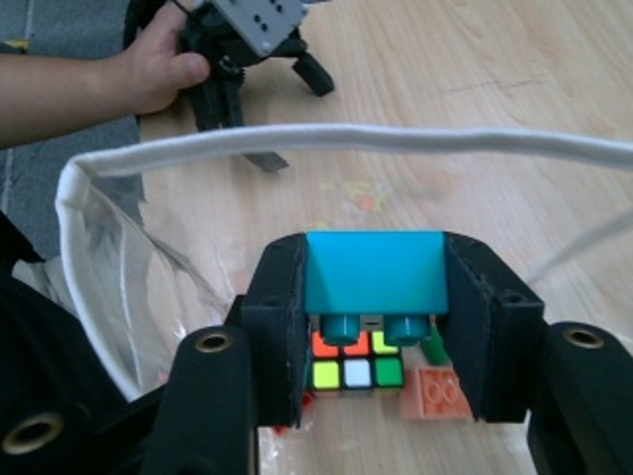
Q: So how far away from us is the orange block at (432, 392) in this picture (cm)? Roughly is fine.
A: Around 28 centimeters.
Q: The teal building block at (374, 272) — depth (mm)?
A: It's about 96 millimeters away.
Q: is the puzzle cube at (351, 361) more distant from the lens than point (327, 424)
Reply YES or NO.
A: NO
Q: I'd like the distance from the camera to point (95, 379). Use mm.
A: Approximately 351 millimeters.
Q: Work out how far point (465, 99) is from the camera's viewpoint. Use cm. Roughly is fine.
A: Looks like 40 centimeters.
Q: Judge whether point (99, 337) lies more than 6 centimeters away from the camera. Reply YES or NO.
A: YES
